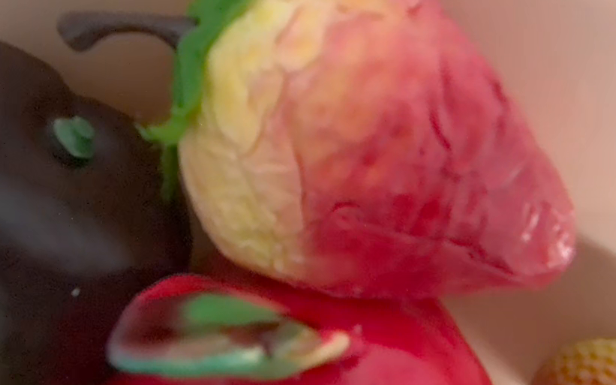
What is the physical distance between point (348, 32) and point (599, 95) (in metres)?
0.056

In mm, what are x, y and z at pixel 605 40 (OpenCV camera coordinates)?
(51, -24, 96)

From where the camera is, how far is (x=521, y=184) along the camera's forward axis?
81 millimetres

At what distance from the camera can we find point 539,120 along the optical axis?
103 millimetres

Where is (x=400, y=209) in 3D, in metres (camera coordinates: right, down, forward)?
(0.013, 0.003, 0.075)

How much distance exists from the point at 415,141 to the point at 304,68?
0.018 metres

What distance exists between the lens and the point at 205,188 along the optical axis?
0.073m

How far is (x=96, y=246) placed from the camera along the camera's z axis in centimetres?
7.4

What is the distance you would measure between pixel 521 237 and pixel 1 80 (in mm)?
83

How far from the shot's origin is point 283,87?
0.070 metres

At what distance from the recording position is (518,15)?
0.319ft

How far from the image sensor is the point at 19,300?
0.230 ft

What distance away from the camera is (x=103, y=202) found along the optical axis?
0.251 ft

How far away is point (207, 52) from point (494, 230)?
5.0 centimetres

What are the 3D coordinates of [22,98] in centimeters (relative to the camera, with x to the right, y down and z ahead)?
(-4.4, -1.3, 7.6)

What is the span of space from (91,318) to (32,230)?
0.015 m

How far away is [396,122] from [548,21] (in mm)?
44

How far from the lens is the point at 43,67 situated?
3.27 inches
